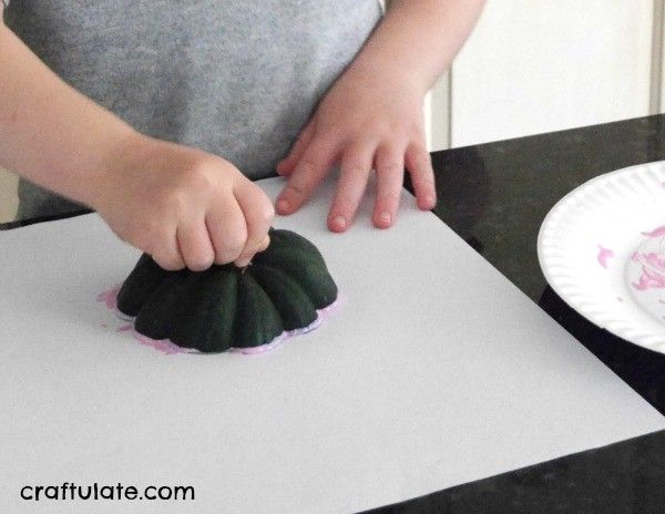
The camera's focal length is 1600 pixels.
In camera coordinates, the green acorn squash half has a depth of 820 millimeters.
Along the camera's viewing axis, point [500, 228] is 910 millimeters out.
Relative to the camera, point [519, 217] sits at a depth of 918 millimeters.
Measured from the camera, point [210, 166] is 810 millimeters away.
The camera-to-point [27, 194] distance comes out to 1081 millimeters.
